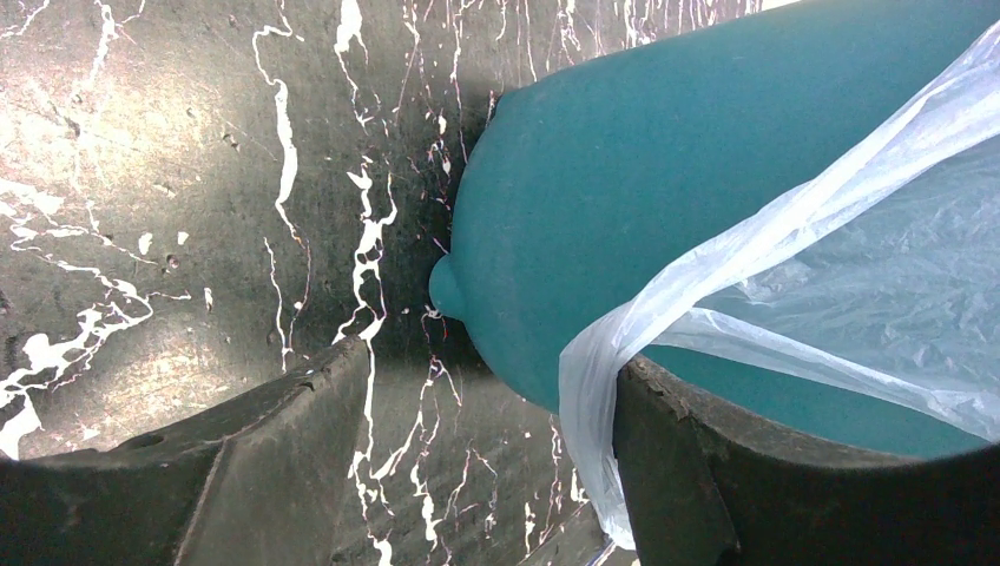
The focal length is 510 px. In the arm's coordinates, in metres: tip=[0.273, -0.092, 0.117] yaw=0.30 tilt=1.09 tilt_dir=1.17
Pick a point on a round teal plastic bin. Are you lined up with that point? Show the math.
Round teal plastic bin: at (640, 150)
Spot straight below the gripper: (288, 308)
Error right in the image ≈ 0.072 m
Error up in the image ≈ 0.064 m
Image right, in the arm's axes = (cos(yaw), sin(yaw)) = (cos(0.30), sin(0.30)) = (0.955, 0.296)
Image up, in the arm's axes = (-sin(yaw), cos(yaw)) = (-0.296, 0.955)
Move = error right × image right + error up × image up = 0.072 × (0.955, 0.296) + 0.064 × (-0.296, 0.955) = (0.050, 0.082) m
New position = tip + move = (0.273, -0.092) + (0.050, 0.082) = (0.323, -0.010) m
Length of the move = √(0.050² + 0.082²) = 0.096 m
Lined up (within 0.02 m)? 0.096 ≥ 0.02, so no
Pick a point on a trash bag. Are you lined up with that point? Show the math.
Trash bag: at (839, 294)
Spot straight below the gripper: (288, 308)
Error right in the image ≈ 0.069 m
Error up in the image ≈ 0.016 m
Image right, in the arm's axes = (cos(yaw), sin(yaw)) = (cos(0.30), sin(0.30)) = (0.955, 0.296)
Image up, in the arm's axes = (-sin(yaw), cos(yaw)) = (-0.296, 0.955)
Move = error right × image right + error up × image up = 0.069 × (0.955, 0.296) + 0.016 × (-0.296, 0.955) = (0.061, 0.036) m
New position = tip + move = (0.273, -0.092) + (0.061, 0.036) = (0.334, -0.056) m
Length of the move = √(0.061² + 0.036²) = 0.071 m
Lined up (within 0.02 m)? 0.071 ≥ 0.02, so no
